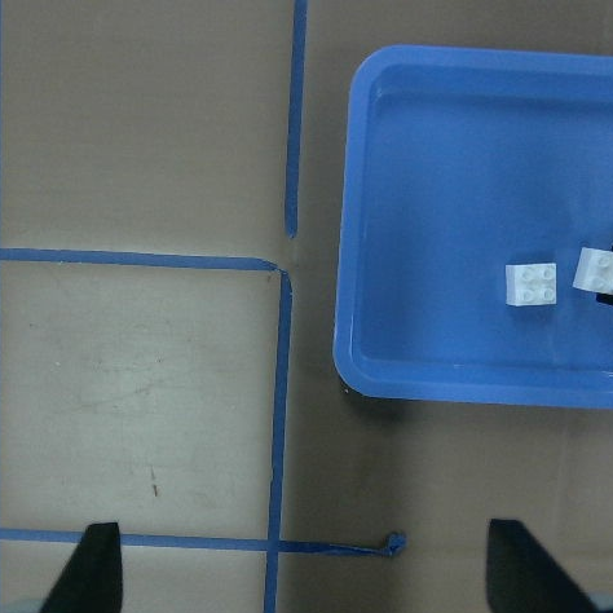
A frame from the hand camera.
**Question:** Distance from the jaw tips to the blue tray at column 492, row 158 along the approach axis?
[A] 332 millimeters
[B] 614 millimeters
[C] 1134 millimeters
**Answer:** A

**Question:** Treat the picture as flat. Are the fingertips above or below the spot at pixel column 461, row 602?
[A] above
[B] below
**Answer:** A

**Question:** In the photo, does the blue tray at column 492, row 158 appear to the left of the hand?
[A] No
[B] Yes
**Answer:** A

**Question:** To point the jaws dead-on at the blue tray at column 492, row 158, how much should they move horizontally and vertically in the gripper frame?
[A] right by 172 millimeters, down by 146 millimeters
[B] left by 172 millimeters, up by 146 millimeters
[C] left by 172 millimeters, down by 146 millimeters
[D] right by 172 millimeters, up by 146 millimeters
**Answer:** D

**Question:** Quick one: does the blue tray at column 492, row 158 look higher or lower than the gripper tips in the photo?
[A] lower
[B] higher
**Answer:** B

